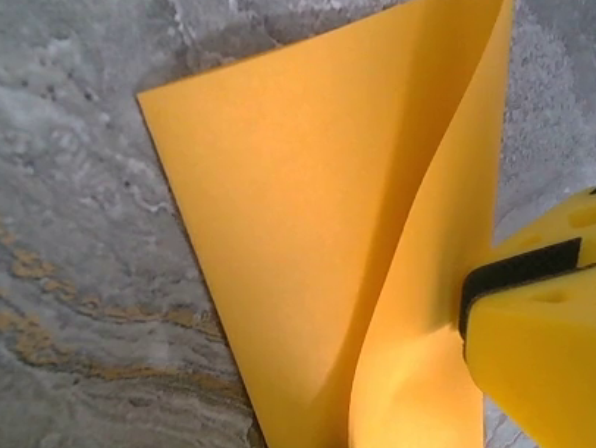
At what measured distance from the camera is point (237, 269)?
0.076 m

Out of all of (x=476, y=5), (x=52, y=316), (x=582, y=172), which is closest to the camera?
(x=52, y=316)

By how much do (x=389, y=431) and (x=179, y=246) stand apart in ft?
0.170

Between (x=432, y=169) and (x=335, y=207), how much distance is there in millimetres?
24

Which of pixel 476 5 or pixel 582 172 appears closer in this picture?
pixel 476 5

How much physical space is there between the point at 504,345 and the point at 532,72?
3.10 inches

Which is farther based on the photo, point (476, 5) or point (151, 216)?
point (476, 5)

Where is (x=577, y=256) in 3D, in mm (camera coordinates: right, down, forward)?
(50, 6, 100)

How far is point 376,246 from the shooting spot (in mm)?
91

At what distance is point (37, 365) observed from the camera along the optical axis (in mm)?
60

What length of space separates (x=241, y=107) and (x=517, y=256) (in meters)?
0.059

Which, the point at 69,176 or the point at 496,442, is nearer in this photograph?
the point at 69,176

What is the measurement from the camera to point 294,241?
8.1cm

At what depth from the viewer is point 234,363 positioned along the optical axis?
0.258 ft

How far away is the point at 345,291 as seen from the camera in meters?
0.088

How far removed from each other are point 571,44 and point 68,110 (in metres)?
0.139

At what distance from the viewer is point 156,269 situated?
0.226 ft

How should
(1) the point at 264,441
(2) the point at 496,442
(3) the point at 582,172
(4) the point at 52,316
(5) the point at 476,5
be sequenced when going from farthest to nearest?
(3) the point at 582,172, (2) the point at 496,442, (5) the point at 476,5, (1) the point at 264,441, (4) the point at 52,316

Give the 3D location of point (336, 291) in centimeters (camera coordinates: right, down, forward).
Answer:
(0.6, 1.0, 8.6)

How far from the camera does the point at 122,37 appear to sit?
0.211ft

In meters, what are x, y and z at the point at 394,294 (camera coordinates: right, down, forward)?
(0.016, 0.012, 0.095)

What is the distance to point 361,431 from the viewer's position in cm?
9.3

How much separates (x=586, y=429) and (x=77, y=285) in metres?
0.068
